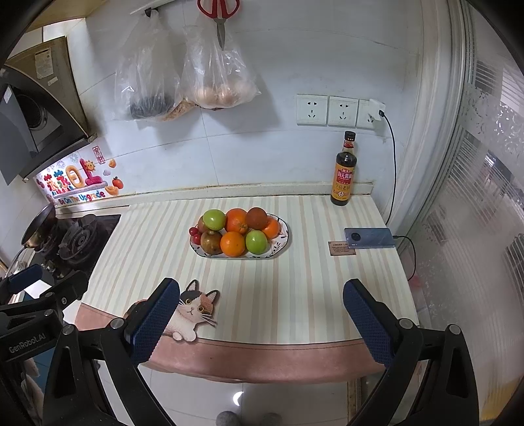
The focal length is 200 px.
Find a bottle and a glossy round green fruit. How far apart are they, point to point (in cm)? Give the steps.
Bottle: pixel (346, 160), depth ≈ 52.1 cm
Glossy round green fruit: pixel (255, 238), depth ≈ 49.6 cm
Gap in the image plane ≈ 33.6 cm
Depth gap = 52.1 − 49.6 = 2.5 cm
Distance = √(gap in the image plane² + depth gap²) = √(33.6² + 2.5²) = 33.7 cm
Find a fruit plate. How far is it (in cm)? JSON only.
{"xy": [277, 244], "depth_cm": 53.4}
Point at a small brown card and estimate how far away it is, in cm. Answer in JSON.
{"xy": [337, 247], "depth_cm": 52.4}
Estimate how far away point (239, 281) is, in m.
0.483
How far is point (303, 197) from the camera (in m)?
0.681
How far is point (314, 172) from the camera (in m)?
0.636
